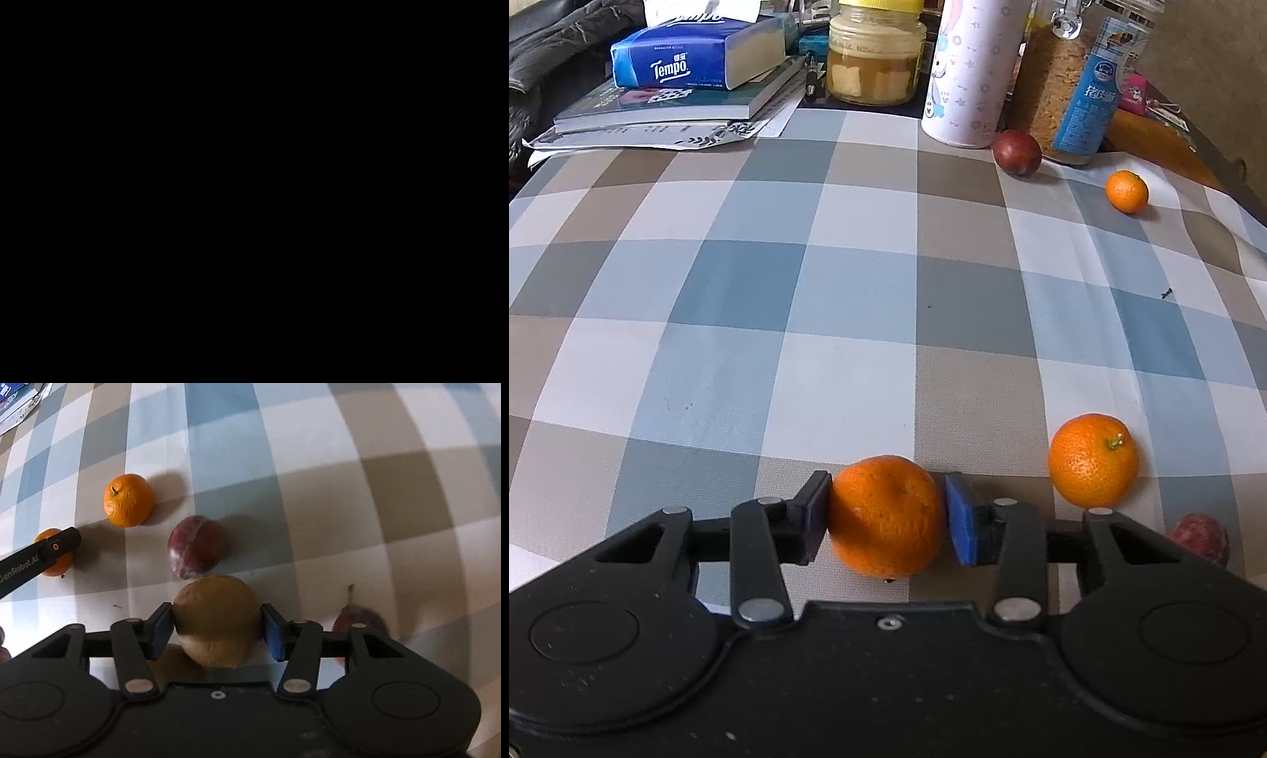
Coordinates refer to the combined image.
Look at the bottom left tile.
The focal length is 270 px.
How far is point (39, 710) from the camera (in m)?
0.040
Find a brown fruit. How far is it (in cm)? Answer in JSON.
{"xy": [217, 621], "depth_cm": 12.0}
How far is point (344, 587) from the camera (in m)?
0.158
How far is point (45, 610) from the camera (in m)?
0.228
